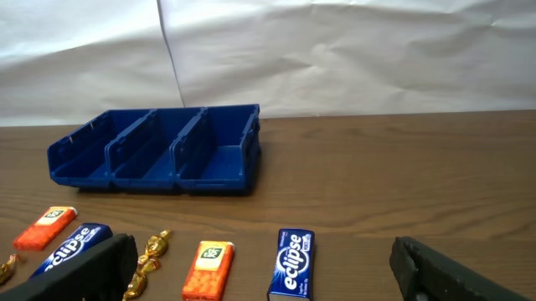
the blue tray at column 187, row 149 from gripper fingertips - 327 millimeters
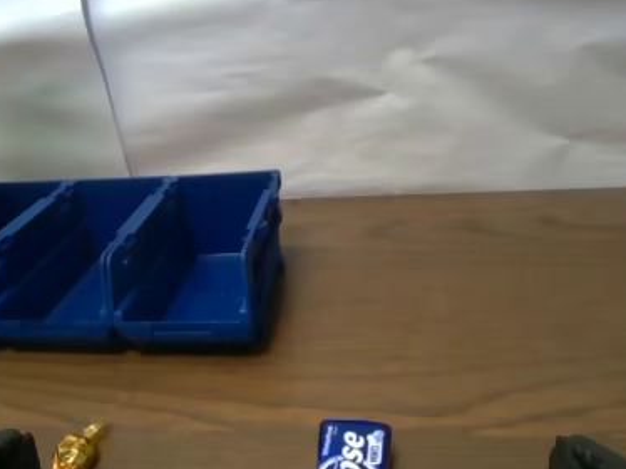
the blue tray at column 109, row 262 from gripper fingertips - 301 millimeters
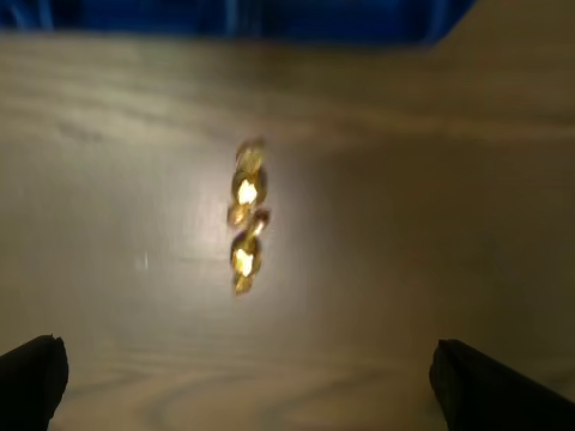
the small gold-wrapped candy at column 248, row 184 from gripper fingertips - 161 millimeters
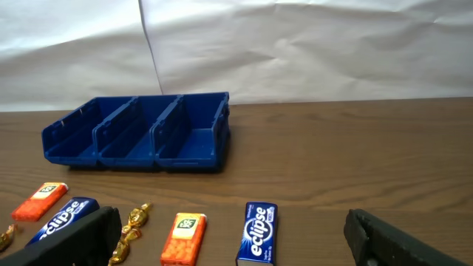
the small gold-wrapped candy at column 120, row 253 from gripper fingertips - 46 millimeters
